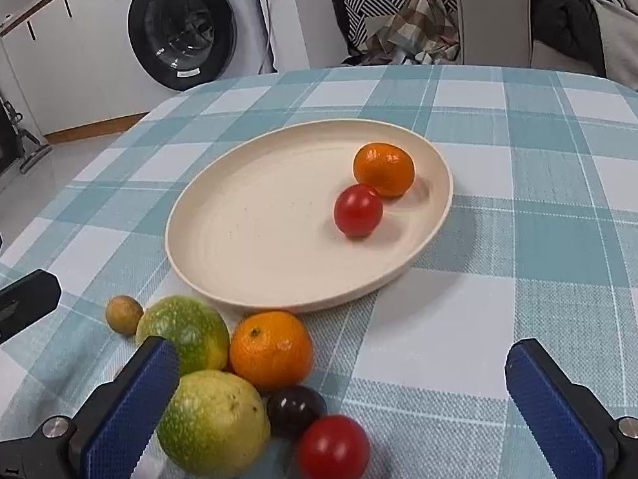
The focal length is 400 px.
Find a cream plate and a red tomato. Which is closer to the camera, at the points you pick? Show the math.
Cream plate: pixel (254, 237), depth: about 27.5 cm
Red tomato: pixel (333, 452), depth: about 13.5 cm
Comparison: 13.5 < 27.5
Answer: red tomato
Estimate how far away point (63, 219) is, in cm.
36.4
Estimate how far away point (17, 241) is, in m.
0.352
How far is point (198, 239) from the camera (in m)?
0.278
